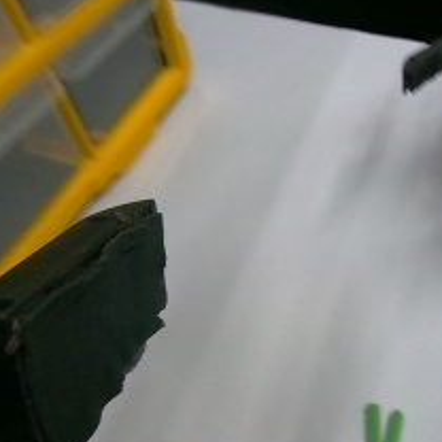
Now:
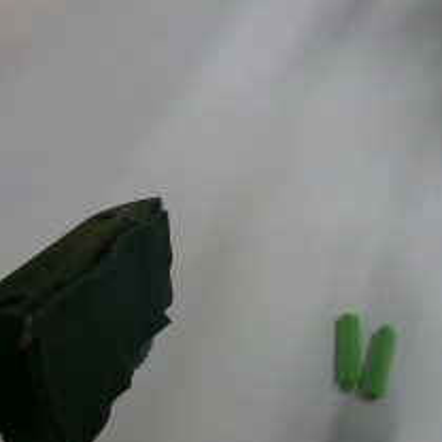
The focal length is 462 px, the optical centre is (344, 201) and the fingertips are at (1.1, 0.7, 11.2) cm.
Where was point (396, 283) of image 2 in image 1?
[394, 368]
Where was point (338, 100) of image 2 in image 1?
[359, 237]
